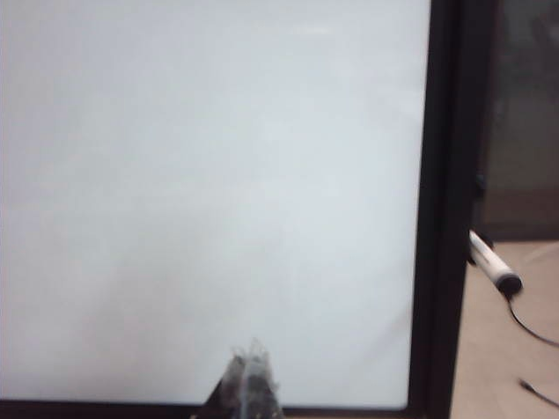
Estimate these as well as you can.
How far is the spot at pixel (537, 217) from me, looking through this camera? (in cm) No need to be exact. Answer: Approx. 200 cm
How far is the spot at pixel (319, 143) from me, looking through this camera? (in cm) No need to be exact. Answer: Approx. 29 cm
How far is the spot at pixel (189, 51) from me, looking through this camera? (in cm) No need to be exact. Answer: Approx. 28 cm
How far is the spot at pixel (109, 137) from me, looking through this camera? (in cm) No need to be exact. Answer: Approx. 31 cm
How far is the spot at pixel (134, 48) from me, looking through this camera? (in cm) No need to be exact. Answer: Approx. 28 cm
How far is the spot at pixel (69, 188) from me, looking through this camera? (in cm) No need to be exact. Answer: Approx. 33 cm
